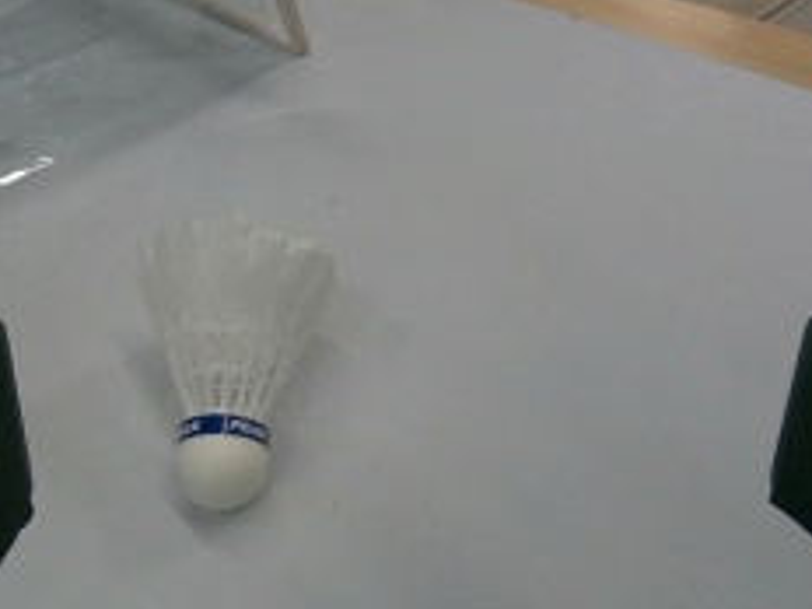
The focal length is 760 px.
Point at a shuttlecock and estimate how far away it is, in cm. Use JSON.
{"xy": [225, 362], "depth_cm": 22.0}
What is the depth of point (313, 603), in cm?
20.1
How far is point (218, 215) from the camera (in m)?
0.318
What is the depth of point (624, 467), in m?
0.222
